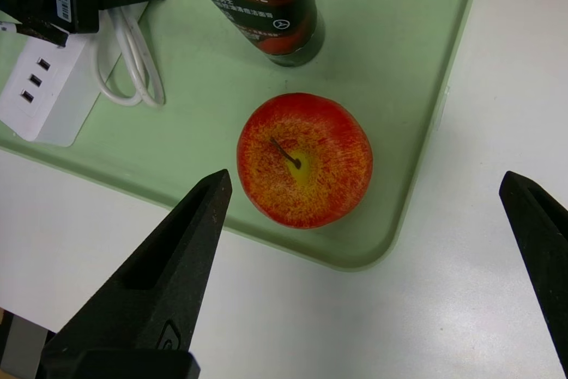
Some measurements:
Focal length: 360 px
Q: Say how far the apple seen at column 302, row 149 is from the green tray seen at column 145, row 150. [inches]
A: 6.4 inches
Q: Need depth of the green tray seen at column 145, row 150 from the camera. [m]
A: 0.282 metres
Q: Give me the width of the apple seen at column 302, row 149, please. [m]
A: 0.074 metres
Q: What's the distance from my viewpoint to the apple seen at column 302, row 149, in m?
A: 0.188 metres
